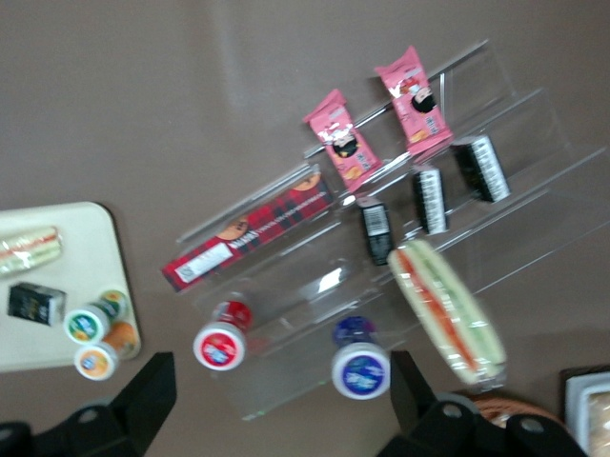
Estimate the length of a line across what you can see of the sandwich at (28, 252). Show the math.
Real span ≈ 5.5 cm
Edge pixels: (22, 233), (34, 267)
Apparent span = sqrt((34 - 22)^2 + (267 - 233)^2) = 36 px
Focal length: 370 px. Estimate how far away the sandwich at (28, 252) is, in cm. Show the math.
Distance from the camera = focal length * real span / apparent span = 370 * 5.5 / 36 = 56.5 cm
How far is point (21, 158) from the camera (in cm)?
54.7
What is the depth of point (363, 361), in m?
0.352
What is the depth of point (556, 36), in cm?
49.8
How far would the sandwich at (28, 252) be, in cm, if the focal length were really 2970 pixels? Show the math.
Distance from the camera = focal length * real span / apparent span = 2970 * 5.5 / 36 = 453.8 cm
